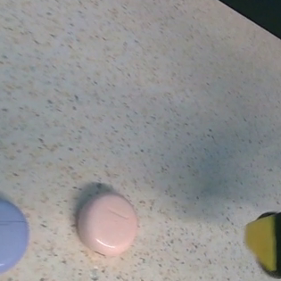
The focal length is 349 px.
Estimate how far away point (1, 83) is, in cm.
27.8
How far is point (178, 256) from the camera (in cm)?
31.6
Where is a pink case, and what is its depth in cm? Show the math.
Location: (108, 224)
Edges: (86, 246), (130, 202)
Size in pixels = √((130 - 86)² + (246 - 202)²) = 62 px
Physical size ≈ 4.8 cm
Distance from the camera = focal length · physical size / size in pixels = 349 · 4.8 / 62 = 27.0 cm
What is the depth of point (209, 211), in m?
0.361
